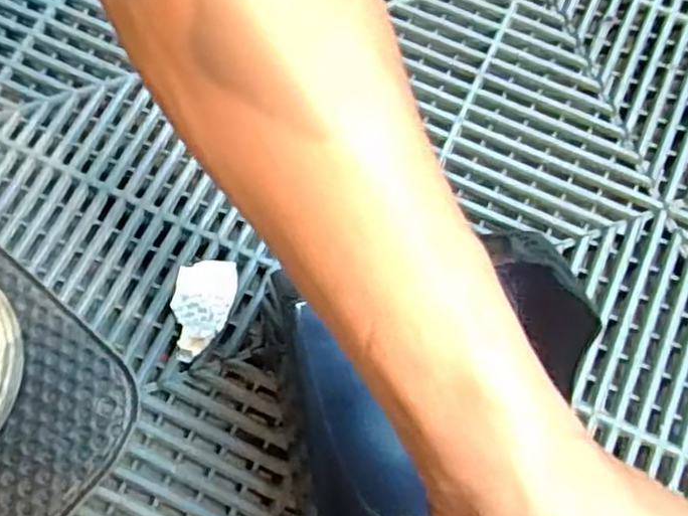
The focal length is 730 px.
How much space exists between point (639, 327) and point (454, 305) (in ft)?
0.942

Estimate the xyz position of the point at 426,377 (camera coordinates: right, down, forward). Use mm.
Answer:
(22, 32, 198)

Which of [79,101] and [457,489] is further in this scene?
[79,101]

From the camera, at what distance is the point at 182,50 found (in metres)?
0.201

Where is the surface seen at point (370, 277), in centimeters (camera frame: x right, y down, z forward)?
(0.7, 0.5, 19.7)

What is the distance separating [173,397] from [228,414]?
3.4cm

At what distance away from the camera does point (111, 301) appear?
43.5 cm

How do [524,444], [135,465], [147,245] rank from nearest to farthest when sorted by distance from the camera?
[524,444] < [135,465] < [147,245]

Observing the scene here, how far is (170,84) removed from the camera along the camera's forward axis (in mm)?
211

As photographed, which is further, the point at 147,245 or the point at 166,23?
the point at 147,245

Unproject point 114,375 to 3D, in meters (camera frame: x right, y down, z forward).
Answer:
(-0.128, 0.066, 0.408)

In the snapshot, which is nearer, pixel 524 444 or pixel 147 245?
pixel 524 444

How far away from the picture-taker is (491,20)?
19.65 inches

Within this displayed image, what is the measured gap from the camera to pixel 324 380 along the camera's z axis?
0.348 metres

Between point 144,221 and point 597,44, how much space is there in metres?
0.325

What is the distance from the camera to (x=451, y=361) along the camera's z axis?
0.194 m

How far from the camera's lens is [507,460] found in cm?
18.9

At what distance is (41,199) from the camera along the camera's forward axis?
1.489 ft

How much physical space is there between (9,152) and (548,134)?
0.343m

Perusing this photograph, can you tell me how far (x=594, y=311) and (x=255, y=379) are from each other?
0.650 feet

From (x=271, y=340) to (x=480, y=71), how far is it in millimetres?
227

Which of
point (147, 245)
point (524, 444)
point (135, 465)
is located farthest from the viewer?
point (147, 245)

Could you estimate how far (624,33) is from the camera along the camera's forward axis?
0.502 metres
